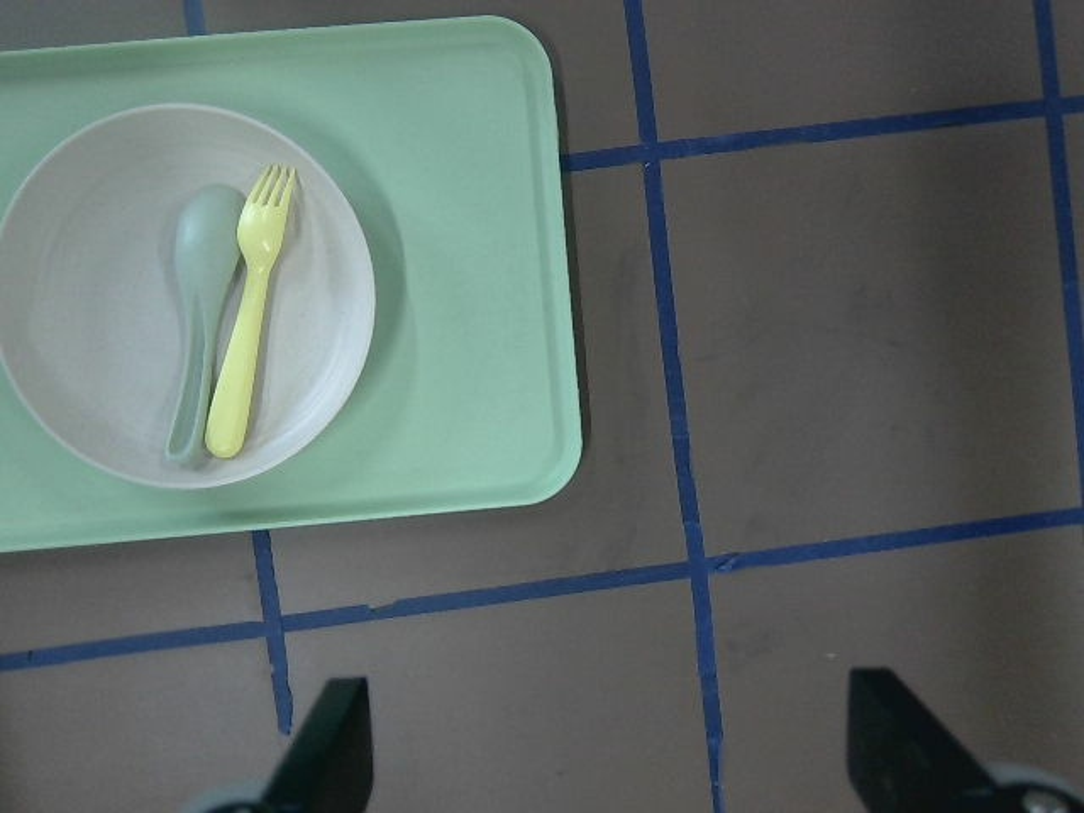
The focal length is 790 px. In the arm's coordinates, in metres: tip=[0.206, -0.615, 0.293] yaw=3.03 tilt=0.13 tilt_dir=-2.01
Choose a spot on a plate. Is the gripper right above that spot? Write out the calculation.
Plate: pixel (92, 354)
Going straight down, the gripper lands at: (551, 520)
Error right in the image ≈ -0.251 m
Error up in the image ≈ 0.101 m
Image right, in the arm's axes = (cos(yaw), sin(yaw)) = (cos(3.03), sin(3.03)) = (-0.994, 0.111)
Image up, in the arm's axes = (-sin(yaw), cos(yaw)) = (-0.111, -0.994)
Move = error right · image right + error up · image up = -0.251 · (-0.994, 0.111) + 0.101 · (-0.111, -0.994) = (0.238, -0.128) m
New position = tip + move = (0.206, -0.615) + (0.238, -0.128) = (0.444, -0.743) m
Distance to move = √(0.238² + (-0.128)²) = 0.270 m
Lined up (within 0.02 m)? 0.270 ≥ 0.02, so no
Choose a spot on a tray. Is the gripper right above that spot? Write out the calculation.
Tray: pixel (427, 117)
Going straight down, the gripper lands at: (551, 520)
Error right in the image ≈ -0.063 m
Error up in the image ≈ 0.226 m
Image right, in the arm's axes = (cos(yaw), sin(yaw)) = (cos(3.03), sin(3.03)) = (-0.994, 0.111)
Image up, in the arm's axes = (-sin(yaw), cos(yaw)) = (-0.111, -0.994)
Move = error right · image right + error up · image up = -0.063 · (-0.994, 0.111) + 0.226 · (-0.111, -0.994) = (0.038, -0.232) m
New position = tip + move = (0.206, -0.615) + (0.038, -0.232) = (0.244, -0.847) m
Distance to move = √(0.038² + (-0.232)²) = 0.235 m
Lined up (within 0.02 m)? 0.235 ≥ 0.02, so no
